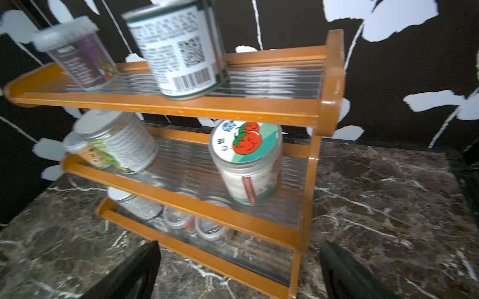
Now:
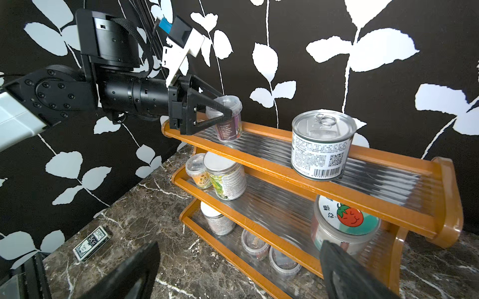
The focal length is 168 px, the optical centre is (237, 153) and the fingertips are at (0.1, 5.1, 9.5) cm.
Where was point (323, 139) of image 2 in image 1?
[149, 10]
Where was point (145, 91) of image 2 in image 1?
out of view
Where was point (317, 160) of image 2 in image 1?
[167, 59]
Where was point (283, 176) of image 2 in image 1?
[146, 106]
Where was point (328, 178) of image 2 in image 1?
[199, 90]
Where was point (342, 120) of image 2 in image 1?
out of view
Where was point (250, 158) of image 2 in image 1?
[114, 98]
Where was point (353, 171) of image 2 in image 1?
[244, 80]
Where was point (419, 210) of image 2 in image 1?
[304, 98]
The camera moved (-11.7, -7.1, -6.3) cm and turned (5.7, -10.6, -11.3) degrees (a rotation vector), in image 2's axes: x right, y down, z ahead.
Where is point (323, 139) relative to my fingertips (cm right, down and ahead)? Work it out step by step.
Match in image 1: (149, 10)
Lens distortion: small
Without the rotation = (149, 10) rotated by (-5.7, 10.6, 11.3) degrees = (214, 34)
Parallax in x = 214 − 323 = -109 px
Pixels from centre = 214 − 237 = -23 px
Depth = (focal length × move right − pixels from centre × move ahead) ÷ parallax = (168 × (-11.7) − (-23) × (-6.3)) ÷ (-109) = (-1965.6 − 144.9) ÷ (-109) = -2110.5 ÷ (-109) = 19.4 cm
Right of the camera = (x − centre x) × depth ÷ focal length = (323 − 237) × 19.4 ÷ 168 = 9.9 cm
Down from the camera = (y − centre y) × depth ÷ focal length = (139 − 153) × 19.4 ÷ 168 = -1.6 cm
From the fingertips = (right, down, depth) − fingertips = (9.9, -1.6, 19.4) − (0.1, 5.1, 9.5) = (9.8, -6.7, 9.9) cm
Between the fingers? no
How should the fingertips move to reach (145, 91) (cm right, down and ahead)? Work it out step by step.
Match in image 1: out of view, so can't triangulate
Depth by eye ≈ 26.2 cm
Right of the camera ≈ -14.3 cm
Down from the camera ≈ -9.0 cm
From the fingertips = (right, down, depth) − fingertips = (-14.3, -9.0, 26.2) − (0.1, 5.1, 9.5) = (-14.4, -14.1, 16.7) cm
Between the fingers? no
